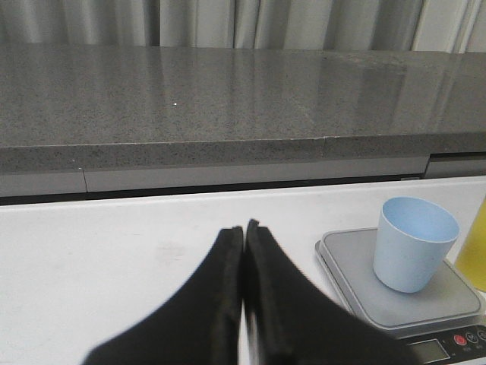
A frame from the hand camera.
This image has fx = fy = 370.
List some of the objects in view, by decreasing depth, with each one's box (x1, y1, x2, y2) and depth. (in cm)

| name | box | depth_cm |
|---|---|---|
| light blue cup | [374, 196, 459, 293] | 40.5 |
| gray digital kitchen scale | [316, 228, 486, 365] | 37.6 |

